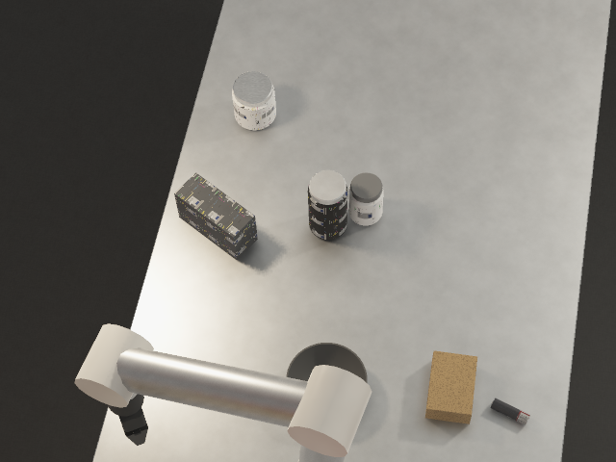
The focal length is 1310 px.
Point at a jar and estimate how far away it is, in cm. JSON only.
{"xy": [366, 199], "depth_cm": 250.5}
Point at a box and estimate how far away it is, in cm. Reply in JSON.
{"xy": [451, 387], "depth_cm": 237.7}
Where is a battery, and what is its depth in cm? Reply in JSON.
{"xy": [510, 411], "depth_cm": 238.0}
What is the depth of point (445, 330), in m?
2.48
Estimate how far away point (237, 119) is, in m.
2.70
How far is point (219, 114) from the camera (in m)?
2.73
